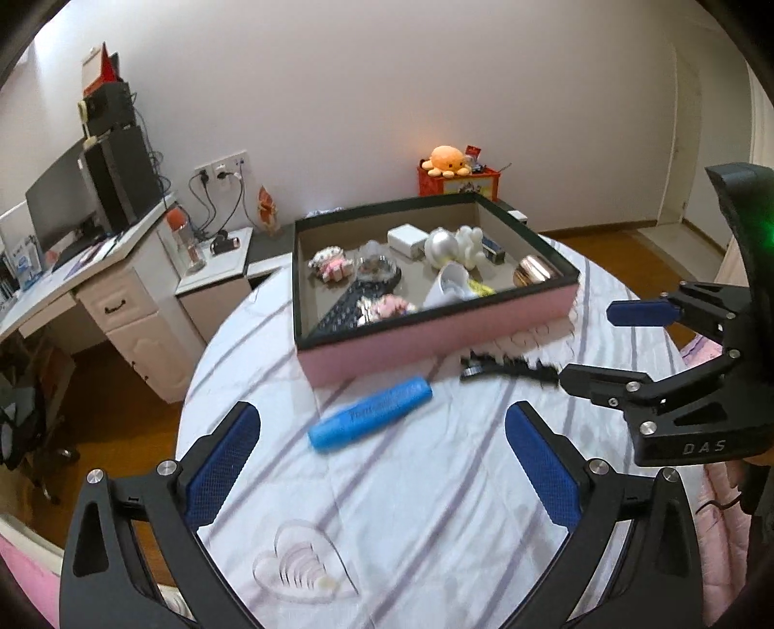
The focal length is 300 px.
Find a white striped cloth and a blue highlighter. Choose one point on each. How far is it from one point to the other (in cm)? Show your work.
White striped cloth: pixel (436, 508), depth: about 16.9 cm
Blue highlighter: pixel (370, 414), depth: about 21.8 cm
Difference across the image: about 7.1 cm
Depth difference = 21.8 - 16.9 = 4.9 cm
Straight-line distance = sqrt(difference across the image^2 + depth difference^2) = sqrt(7.1^2 + 4.9^2) = 8.6 cm
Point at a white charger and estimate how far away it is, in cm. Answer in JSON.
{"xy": [405, 238], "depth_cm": 38.1}
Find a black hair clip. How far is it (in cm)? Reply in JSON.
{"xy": [508, 369], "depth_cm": 24.2}
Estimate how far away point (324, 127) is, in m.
1.040
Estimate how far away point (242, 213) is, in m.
1.176
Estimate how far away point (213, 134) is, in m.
0.910
